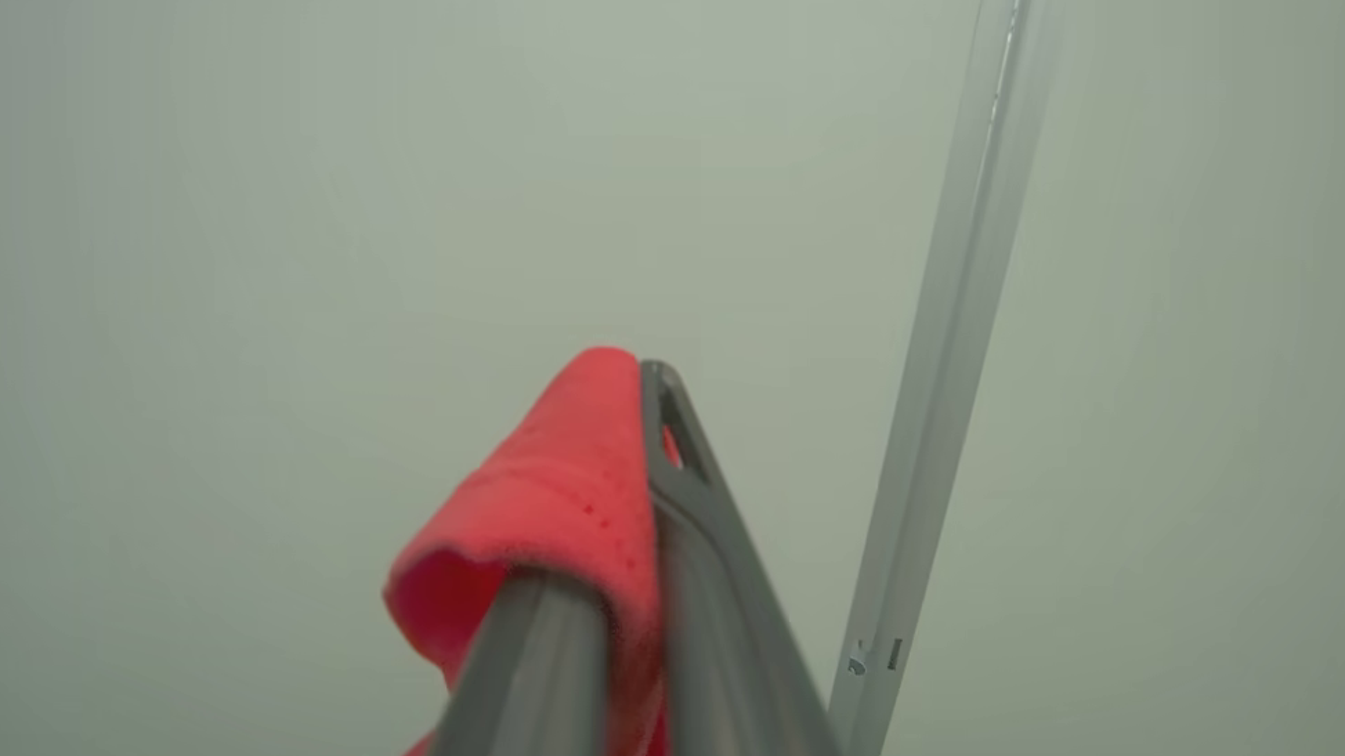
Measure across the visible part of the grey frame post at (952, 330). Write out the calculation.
Actual size ≈ 7.1 cm
Endpoints: (913, 322), (988, 338)
Apparent size = √((988 - 913)² + (338 - 322)²) = 77 px
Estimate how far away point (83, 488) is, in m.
0.617
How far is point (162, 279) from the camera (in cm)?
58.1
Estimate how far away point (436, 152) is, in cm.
56.3
